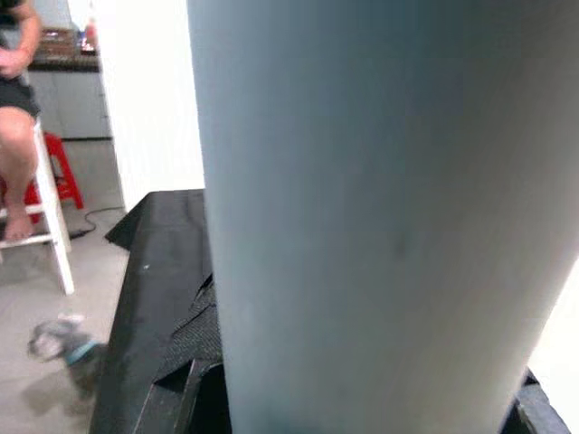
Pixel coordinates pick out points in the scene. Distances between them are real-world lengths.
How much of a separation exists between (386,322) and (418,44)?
3.3 centimetres

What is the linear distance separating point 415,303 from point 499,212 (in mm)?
15

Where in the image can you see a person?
[18, 54]

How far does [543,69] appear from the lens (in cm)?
3.7

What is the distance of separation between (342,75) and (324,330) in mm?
33

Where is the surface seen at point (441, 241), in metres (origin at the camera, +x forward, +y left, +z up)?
(0.043, -0.017, -0.003)

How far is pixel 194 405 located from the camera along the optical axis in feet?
0.198

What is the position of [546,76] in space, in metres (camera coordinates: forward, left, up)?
(0.037, -0.026, 0.014)

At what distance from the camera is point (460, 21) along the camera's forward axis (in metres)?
0.035

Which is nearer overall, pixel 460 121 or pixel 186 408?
pixel 460 121

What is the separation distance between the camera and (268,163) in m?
0.044

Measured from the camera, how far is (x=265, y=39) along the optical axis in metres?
0.039

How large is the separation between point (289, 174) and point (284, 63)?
1.2cm

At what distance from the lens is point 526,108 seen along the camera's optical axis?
1.50 inches

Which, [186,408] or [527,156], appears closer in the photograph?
[527,156]

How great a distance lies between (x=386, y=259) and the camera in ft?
0.145

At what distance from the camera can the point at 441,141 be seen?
3.8 centimetres
